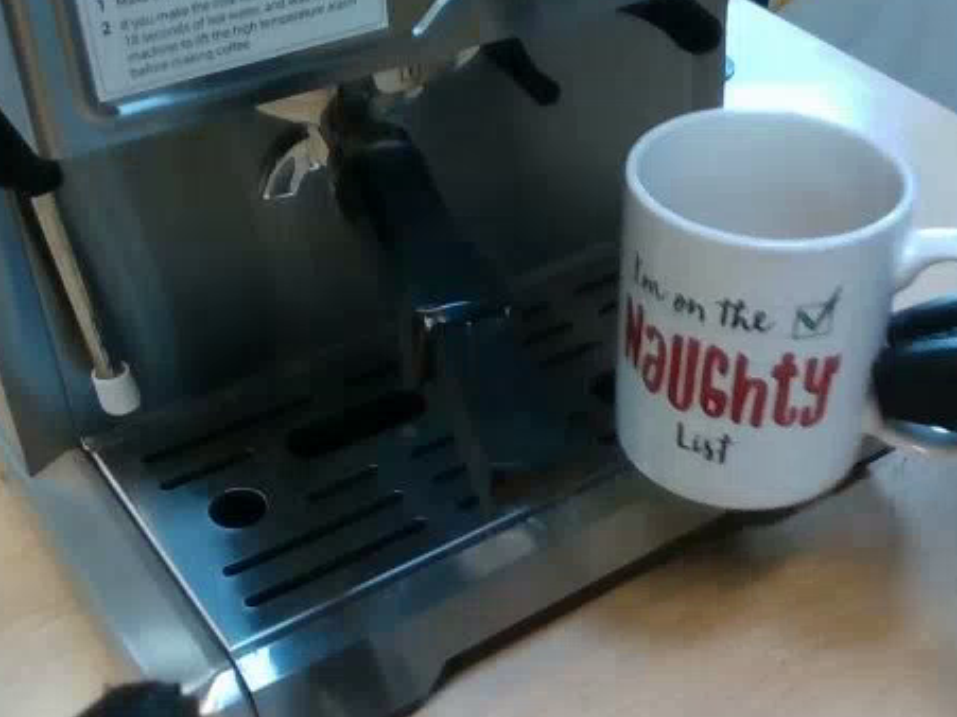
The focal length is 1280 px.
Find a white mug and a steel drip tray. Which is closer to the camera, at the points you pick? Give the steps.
White mug: pixel (771, 245), depth ≈ 32.5 cm
Steel drip tray: pixel (304, 488), depth ≈ 43.8 cm
Depths: 32.5 < 43.8
Answer: white mug
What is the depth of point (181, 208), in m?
0.41
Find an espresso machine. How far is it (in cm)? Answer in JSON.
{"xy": [253, 249], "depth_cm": 43.6}
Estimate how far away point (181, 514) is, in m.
0.43
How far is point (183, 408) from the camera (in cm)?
45.6
